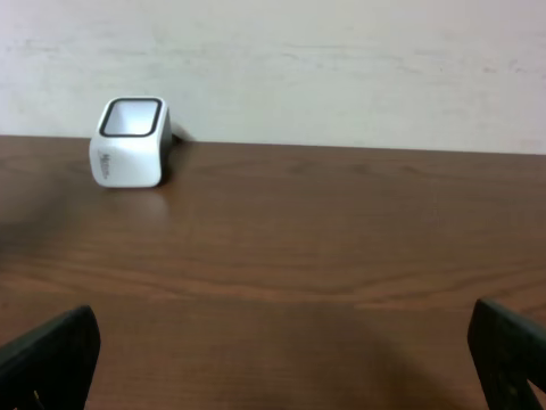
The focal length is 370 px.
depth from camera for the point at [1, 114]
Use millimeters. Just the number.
615
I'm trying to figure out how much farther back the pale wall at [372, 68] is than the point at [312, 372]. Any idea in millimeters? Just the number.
282
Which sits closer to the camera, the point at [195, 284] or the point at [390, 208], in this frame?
point at [195, 284]
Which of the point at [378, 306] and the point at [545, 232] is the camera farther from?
point at [545, 232]
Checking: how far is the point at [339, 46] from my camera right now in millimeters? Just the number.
530
